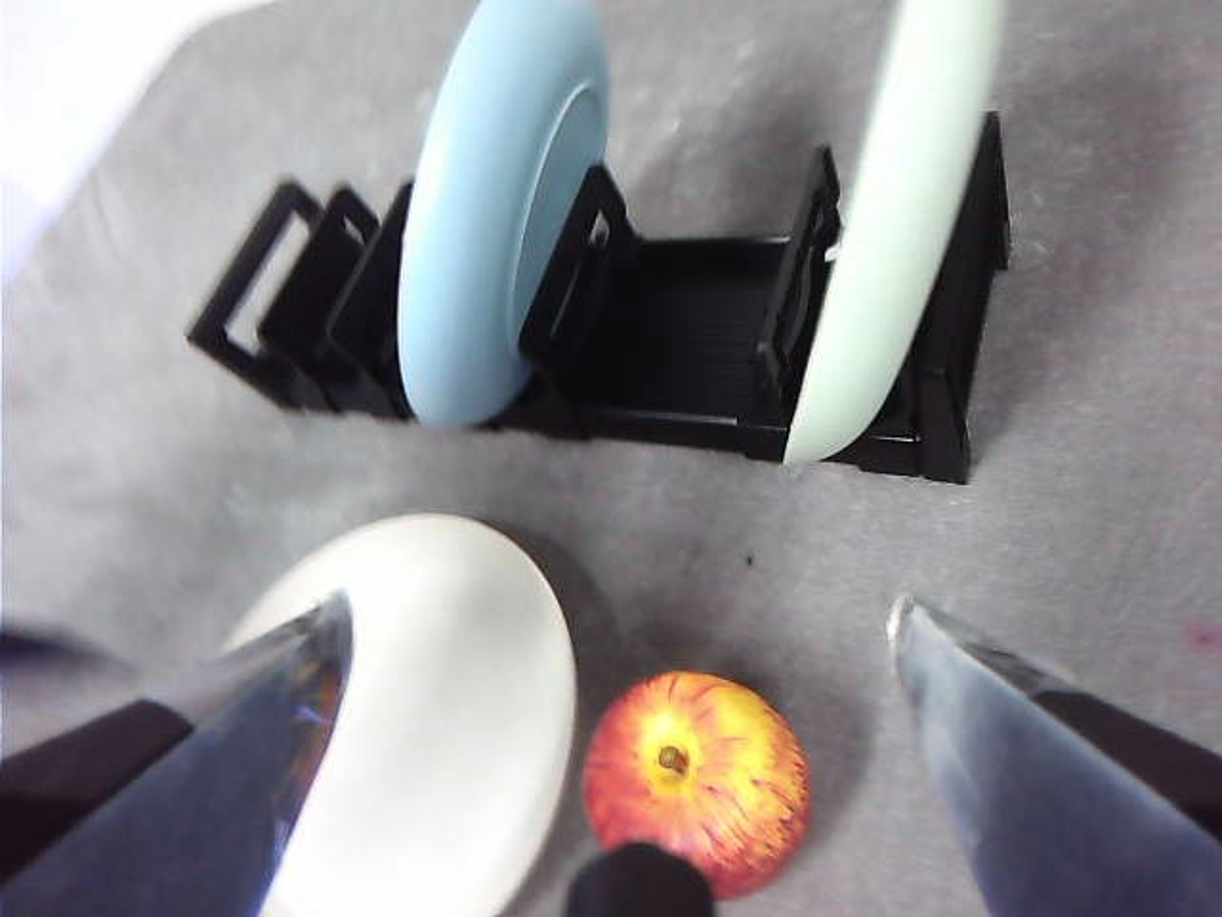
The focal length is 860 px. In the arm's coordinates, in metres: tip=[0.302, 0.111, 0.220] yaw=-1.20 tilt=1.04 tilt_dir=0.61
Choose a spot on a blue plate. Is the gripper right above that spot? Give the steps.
Blue plate: pixel (501, 201)
Where the gripper would land: (852, 875)
Error right in the picture ≈ -0.064 m
Error up in the picture ≈ 0.184 m
Picture right, in the arm's axes = (cos(yaw), sin(yaw)) = (cos(-1.20), sin(-1.20)) = (0.362, -0.932)
Picture up, in the arm's axes = (-sin(yaw), cos(yaw)) = (0.932, 0.362)
Move = error right × picture right + error up × picture up = -0.064 × (0.362, -0.932) + 0.184 × (0.932, 0.362) = (0.148, 0.126) m
New position = tip + move = (0.302, 0.111) + (0.148, 0.126) = (0.450, 0.237) m
Length of the move = √(0.148² + 0.126²) = 0.194 m
Lined up (within 0.02 m)? 0.194 ≥ 0.02, so no
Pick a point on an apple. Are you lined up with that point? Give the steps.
Apple: pixel (697, 780)
Where the gripper would land: (852, 875)
Error right in the picture ≈ -0.034 m
Error up in the picture ≈ 0.017 m
Picture right, in the arm's axes = (cos(yaw), sin(yaw)) = (cos(-1.20), sin(-1.20)) = (0.362, -0.932)
Picture up, in the arm's axes = (-sin(yaw), cos(yaw)) = (0.932, 0.362)
Move = error right × picture right + error up × picture up = -0.034 × (0.362, -0.932) + 0.017 × (0.932, 0.362) = (0.004, 0.038) m
New position = tip + move = (0.302, 0.111) + (0.004, 0.038) = (0.306, 0.149) m
Length of the move = √(0.004² + 0.038²) = 0.038 m
Lined up (within 0.02 m)? 0.038 ≥ 0.02, so no
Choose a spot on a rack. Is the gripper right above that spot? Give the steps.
Rack: pixel (688, 352)
Where the gripper would land: (852, 875)
Error right in the picture ≈ -0.042 m
Error up in the picture ≈ 0.232 m
Picture right, in the arm's axes = (cos(yaw), sin(yaw)) = (cos(-1.20), sin(-1.20)) = (0.362, -0.932)
Picture up, in the arm's axes = (-sin(yaw), cos(yaw)) = (0.932, 0.362)
Move = error right × picture right + error up × picture up = -0.042 × (0.362, -0.932) + 0.232 × (0.932, 0.362) = (0.201, 0.123) m
New position = tip + move = (0.302, 0.111) + (0.201, 0.123) = (0.503, 0.234) m
Length of the move = √(0.201² + 0.123²) = 0.236 m
Lined up (within 0.02 m)? 0.236 ≥ 0.02, so no
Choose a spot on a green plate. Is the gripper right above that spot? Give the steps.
Green plate: pixel (896, 230)
Where the gripper would land: (852, 875)
Error right in the picture ≈ 0.055 m
Error up in the picture ≈ 0.119 m
Picture right, in the arm's axes = (cos(yaw), sin(yaw)) = (cos(-1.20), sin(-1.20)) = (0.362, -0.932)
Picture up, in the arm's axes = (-sin(yaw), cos(yaw)) = (0.932, 0.362)
Move = error right × picture right + error up × picture up = 0.055 × (0.362, -0.932) + 0.119 × (0.932, 0.362) = (0.131, -0.008) m
New position = tip + move = (0.302, 0.111) + (0.131, -0.008) = (0.433, 0.103) m
Length of the move = √(0.131² + (-0.008)²) = 0.131 m
Lined up (within 0.02 m)? 0.131 ≥ 0.02, so no
